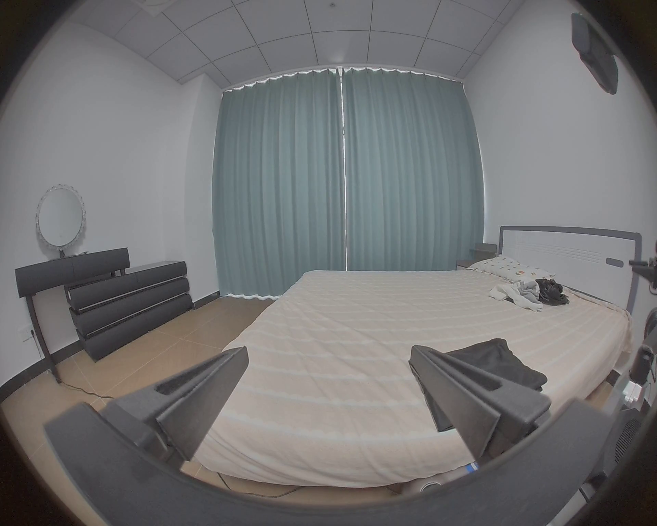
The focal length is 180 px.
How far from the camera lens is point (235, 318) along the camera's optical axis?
1566mm

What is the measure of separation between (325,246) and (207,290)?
1534 mm

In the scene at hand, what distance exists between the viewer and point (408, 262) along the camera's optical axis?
1.840 m

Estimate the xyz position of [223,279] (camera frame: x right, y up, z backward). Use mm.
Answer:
(-1366, -217, -2111)

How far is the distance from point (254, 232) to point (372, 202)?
4.458 feet

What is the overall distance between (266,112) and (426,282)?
2.508 metres

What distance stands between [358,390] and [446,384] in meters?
0.361

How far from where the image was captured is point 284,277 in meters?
2.023

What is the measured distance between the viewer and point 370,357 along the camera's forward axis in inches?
17.39

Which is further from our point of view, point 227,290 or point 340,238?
point 227,290

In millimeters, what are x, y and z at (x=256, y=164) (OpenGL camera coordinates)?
(-832, 1151, -1822)

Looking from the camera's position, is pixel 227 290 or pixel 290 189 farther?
pixel 227 290

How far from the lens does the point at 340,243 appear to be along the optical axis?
1880 millimetres

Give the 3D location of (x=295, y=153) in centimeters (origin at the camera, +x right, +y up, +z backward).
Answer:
(-35.8, 121.3, -175.7)

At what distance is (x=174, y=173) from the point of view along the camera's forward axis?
1.439 meters

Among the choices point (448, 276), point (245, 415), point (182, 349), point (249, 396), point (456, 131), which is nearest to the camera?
point (245, 415)

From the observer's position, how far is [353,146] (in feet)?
5.533

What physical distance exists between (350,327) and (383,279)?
754 millimetres

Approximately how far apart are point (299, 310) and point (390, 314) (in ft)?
1.281

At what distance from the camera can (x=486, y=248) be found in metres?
1.580

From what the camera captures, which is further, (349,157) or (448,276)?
(349,157)

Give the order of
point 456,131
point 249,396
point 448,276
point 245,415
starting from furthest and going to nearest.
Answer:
point 456,131 → point 448,276 → point 249,396 → point 245,415

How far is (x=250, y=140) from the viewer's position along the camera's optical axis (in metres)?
1.775
